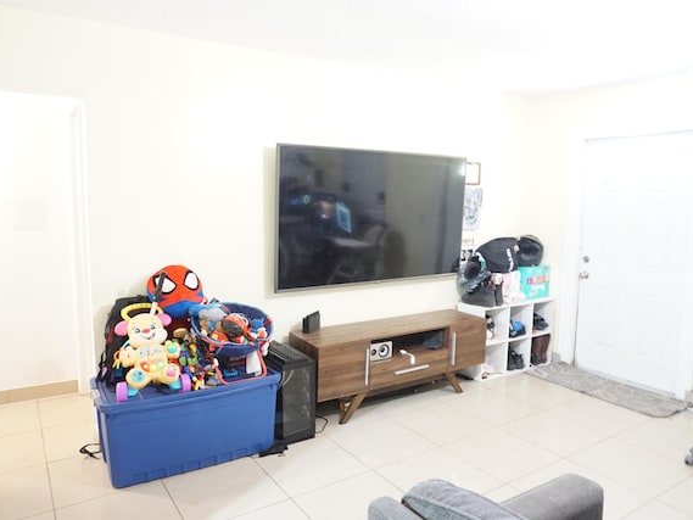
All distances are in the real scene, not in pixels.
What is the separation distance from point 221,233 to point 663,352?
10.8 feet

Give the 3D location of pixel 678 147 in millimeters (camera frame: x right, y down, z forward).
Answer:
(2367, -798, 3704)

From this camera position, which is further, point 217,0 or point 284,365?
point 284,365

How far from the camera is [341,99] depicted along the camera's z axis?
3.54 metres

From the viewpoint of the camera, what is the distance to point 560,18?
8.45 feet

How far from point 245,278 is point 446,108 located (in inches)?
80.8

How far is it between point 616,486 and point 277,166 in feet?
8.35

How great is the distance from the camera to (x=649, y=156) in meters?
3.86

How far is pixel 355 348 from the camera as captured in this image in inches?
128

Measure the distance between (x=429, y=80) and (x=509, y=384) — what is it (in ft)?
7.90

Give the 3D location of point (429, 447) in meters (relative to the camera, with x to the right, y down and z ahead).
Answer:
(0.48, 1.08, 3.00)

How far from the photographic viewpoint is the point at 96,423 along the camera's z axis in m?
2.98

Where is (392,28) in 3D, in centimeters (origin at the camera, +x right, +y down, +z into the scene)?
(25, -123, 276)

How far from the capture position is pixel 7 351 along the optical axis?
3.45 m

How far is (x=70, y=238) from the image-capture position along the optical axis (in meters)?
3.57

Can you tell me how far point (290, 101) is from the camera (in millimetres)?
3339

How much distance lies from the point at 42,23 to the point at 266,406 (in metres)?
2.28

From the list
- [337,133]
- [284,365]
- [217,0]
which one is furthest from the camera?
[337,133]

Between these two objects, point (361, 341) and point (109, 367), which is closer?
point (109, 367)

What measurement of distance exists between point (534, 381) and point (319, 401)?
6.31 ft

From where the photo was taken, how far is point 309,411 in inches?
121

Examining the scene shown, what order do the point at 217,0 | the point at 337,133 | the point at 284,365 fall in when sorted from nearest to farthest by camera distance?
the point at 217,0 → the point at 284,365 → the point at 337,133

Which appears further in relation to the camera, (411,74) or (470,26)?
(411,74)
